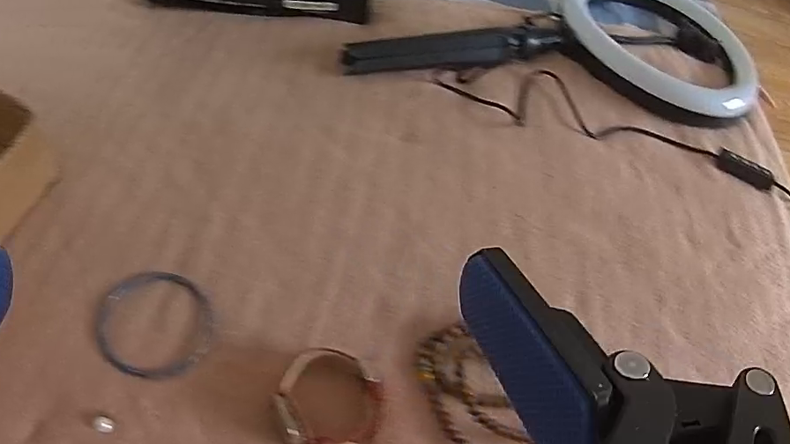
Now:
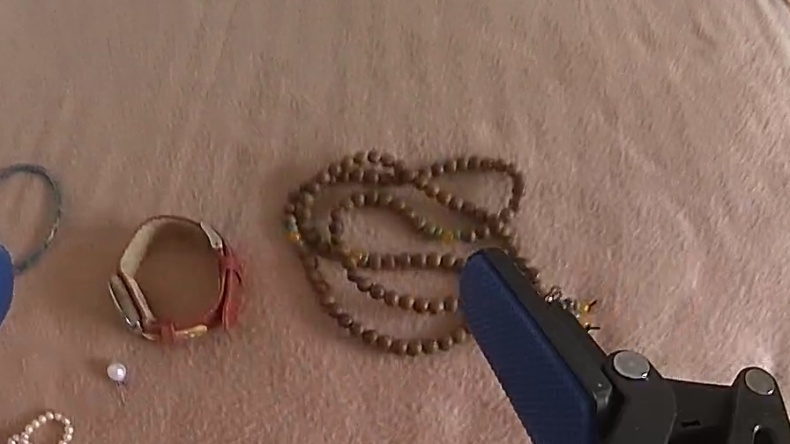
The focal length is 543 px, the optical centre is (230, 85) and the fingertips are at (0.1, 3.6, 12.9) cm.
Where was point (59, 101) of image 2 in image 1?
[204, 218]
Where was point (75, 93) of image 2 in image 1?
[221, 213]
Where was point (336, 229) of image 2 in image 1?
[460, 374]
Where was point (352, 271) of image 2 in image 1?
[470, 406]
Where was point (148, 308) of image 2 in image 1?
[307, 425]
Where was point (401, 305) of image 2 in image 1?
[504, 434]
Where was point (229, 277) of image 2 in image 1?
[380, 406]
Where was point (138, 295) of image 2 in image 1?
[298, 413]
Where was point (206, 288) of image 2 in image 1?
[353, 412]
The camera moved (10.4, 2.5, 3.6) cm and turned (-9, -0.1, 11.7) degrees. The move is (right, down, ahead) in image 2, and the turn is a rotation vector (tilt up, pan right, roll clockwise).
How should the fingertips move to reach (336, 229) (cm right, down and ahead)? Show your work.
Match in image 1: (460, 374)
Lens distortion: too large to triangulate
Estimated depth: about 23.0 cm
Right of the camera: about 4.6 cm
Down from the camera: about 6.3 cm
From the fingertips = (right, down, depth) - fingertips = (4.6, 6.3, 23.0) - (0.1, 3.6, 12.9) = (4.5, 2.7, 10.1) cm
If I closed now, would that point be between the fingertips? no
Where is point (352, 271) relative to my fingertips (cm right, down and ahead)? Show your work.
Match in image 1: (470, 406)
Lens distortion: too large to triangulate
Estimated depth: about 21.4 cm
Right of the camera: about 5.1 cm
Down from the camera: about 7.8 cm
From the fingertips = (right, down, depth) - fingertips = (5.1, 7.8, 21.4) - (0.1, 3.6, 12.9) = (5.0, 4.2, 8.5) cm
If I closed now, would that point be between the fingertips? no
